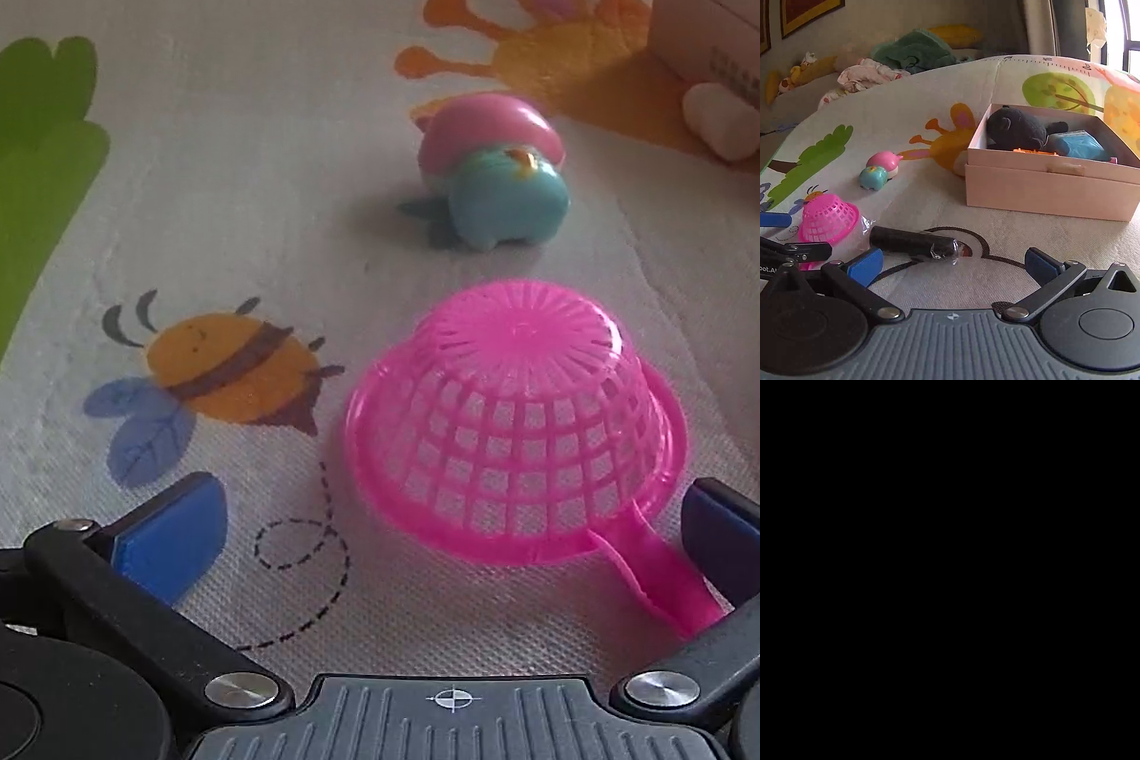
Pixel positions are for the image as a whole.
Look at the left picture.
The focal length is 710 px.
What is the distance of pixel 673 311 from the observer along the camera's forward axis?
0.203m

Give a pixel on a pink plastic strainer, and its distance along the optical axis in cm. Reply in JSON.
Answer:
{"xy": [514, 415], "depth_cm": 13.2}

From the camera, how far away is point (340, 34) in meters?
0.344

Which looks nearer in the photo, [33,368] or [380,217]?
[33,368]

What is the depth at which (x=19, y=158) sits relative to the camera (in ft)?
0.967

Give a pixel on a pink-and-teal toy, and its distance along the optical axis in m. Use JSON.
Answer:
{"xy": [492, 177], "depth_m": 0.211}

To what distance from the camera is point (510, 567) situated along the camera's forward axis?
14.2 centimetres

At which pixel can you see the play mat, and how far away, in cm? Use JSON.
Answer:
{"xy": [259, 62], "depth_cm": 33.4}

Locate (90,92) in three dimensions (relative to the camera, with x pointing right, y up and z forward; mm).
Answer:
(-151, 142, 322)

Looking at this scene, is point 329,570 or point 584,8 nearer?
point 329,570

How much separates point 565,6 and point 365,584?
35.2 centimetres

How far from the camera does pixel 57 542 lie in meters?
0.090

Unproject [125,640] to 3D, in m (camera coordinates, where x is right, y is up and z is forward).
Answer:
(-0.029, -0.029, 0.073)

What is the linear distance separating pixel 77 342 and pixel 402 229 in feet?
0.372

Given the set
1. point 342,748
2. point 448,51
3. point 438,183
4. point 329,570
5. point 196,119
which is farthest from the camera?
point 448,51

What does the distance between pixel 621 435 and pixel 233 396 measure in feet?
0.331

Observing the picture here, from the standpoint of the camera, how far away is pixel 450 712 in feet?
0.203

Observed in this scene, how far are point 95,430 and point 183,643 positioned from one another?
0.119 meters

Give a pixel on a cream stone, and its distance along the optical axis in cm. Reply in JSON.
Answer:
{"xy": [724, 121], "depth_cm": 25.9}

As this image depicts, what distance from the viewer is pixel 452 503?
0.460 feet

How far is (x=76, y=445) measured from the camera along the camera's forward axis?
176 millimetres
